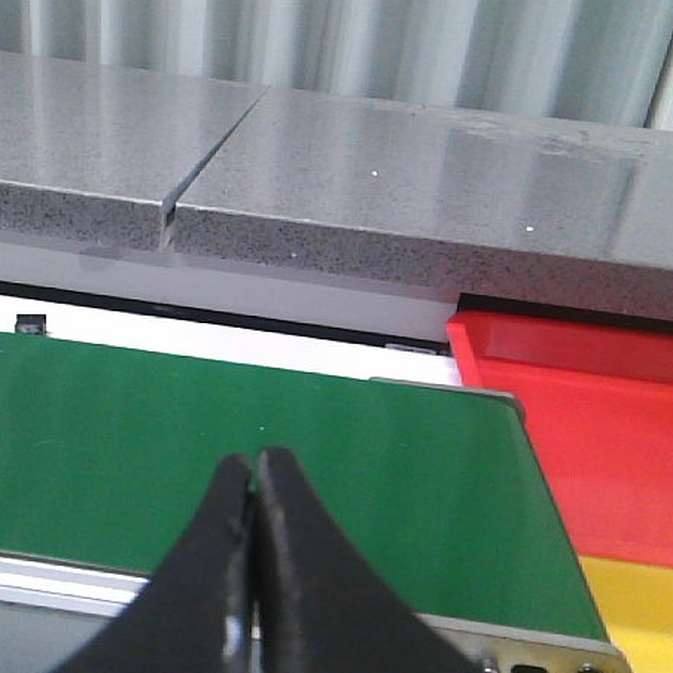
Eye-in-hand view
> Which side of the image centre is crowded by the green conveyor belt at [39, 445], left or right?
left
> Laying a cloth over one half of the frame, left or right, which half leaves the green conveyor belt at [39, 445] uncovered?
right
